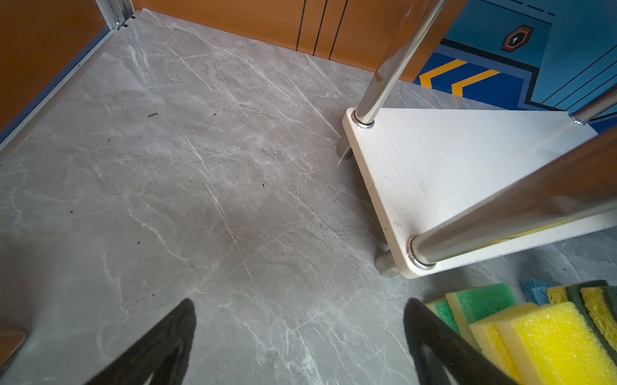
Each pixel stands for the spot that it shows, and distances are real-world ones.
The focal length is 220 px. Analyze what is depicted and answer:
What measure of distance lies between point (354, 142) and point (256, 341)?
22.0cm

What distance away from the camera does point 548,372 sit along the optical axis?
159 mm

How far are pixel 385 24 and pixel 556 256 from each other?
456 mm

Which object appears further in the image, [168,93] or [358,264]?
[168,93]

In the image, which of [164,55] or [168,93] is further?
[164,55]

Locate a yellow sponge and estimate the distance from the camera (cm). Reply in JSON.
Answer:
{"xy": [551, 339], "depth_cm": 16.9}

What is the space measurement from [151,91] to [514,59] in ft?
2.234

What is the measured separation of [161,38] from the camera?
0.366 metres

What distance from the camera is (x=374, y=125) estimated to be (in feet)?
0.900

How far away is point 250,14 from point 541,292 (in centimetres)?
59.5

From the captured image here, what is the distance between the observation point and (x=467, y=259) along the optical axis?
210 millimetres

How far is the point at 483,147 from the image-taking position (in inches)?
11.87

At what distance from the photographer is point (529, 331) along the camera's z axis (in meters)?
0.171

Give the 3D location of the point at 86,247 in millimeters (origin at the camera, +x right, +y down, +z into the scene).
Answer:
(-204, 52, 206)

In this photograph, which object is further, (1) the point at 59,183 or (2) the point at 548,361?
(1) the point at 59,183

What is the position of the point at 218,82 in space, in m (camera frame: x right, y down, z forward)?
(-0.131, -0.160, 0.346)

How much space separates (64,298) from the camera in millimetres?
185

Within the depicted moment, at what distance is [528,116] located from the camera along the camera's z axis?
37.0 centimetres
